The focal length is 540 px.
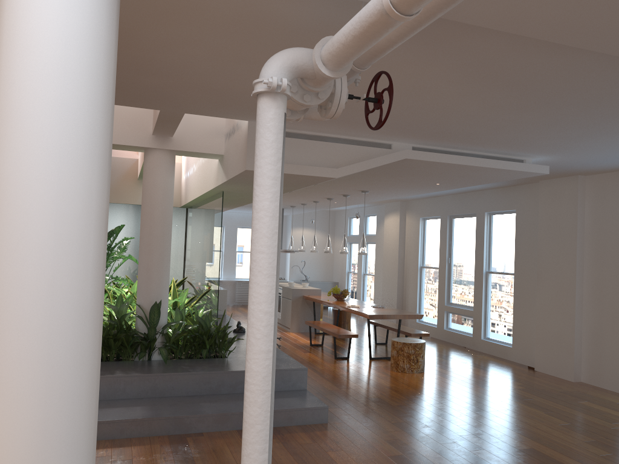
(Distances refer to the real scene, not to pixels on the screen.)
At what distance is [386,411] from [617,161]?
3.76 meters

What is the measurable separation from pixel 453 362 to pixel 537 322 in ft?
4.35

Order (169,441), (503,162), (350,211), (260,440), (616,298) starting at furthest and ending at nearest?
(350,211), (616,298), (503,162), (169,441), (260,440)

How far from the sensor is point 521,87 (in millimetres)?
3547

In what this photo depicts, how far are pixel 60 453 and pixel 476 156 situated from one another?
521cm

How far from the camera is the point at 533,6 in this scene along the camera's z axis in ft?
7.35

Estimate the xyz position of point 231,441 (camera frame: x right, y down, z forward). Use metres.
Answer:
(-0.63, 1.70, 4.33)

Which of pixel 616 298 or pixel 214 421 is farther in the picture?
pixel 616 298

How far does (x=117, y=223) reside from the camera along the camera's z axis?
9591 mm

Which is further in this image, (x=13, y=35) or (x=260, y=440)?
(x=260, y=440)

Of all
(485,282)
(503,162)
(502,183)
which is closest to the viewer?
(503,162)

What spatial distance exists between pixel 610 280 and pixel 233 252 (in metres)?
9.98

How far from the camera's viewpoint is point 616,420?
5361mm

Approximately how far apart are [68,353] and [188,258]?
8127mm

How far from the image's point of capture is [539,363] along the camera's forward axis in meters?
7.54

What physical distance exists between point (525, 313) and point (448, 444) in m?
4.14

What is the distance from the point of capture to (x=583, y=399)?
20.1 feet

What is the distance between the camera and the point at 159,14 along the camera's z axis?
8.70ft

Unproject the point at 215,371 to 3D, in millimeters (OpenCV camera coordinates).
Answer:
(-904, 1346, 5157)

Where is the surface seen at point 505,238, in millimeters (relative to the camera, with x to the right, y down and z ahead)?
(3170, 113, 8689)

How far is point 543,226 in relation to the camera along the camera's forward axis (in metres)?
7.59

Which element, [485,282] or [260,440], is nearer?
[260,440]

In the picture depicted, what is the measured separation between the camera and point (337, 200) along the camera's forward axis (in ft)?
32.7
